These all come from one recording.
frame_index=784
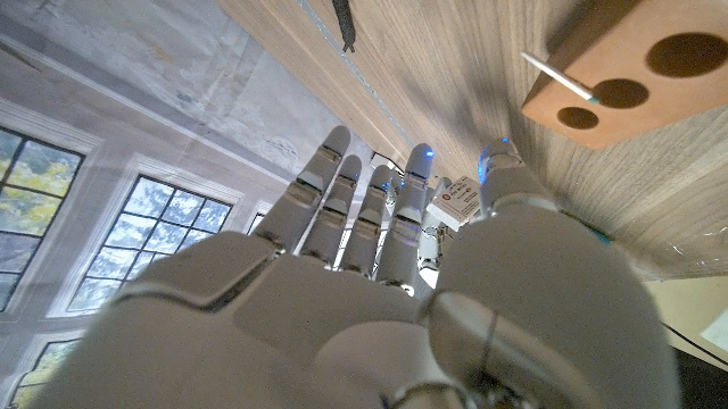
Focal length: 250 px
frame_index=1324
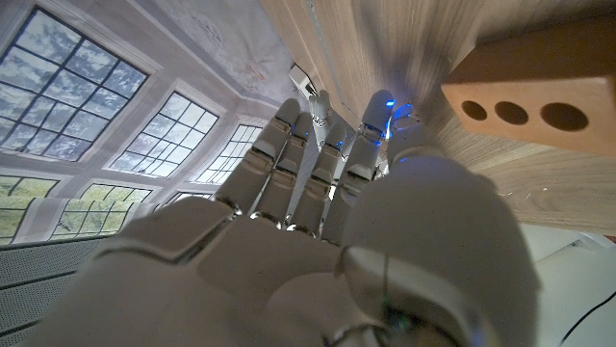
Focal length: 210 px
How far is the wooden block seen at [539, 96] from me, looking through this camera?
12.1 centimeters
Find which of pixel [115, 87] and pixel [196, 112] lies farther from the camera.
pixel [196, 112]
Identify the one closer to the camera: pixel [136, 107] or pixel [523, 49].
pixel [523, 49]
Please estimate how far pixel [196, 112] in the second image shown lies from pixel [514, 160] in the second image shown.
70.9 centimeters
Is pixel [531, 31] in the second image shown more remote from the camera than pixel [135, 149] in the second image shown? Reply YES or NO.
NO
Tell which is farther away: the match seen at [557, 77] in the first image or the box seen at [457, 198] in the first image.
the box
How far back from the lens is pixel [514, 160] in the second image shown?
24.4 centimeters
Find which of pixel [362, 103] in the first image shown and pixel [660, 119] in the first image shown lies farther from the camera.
pixel [362, 103] in the first image shown
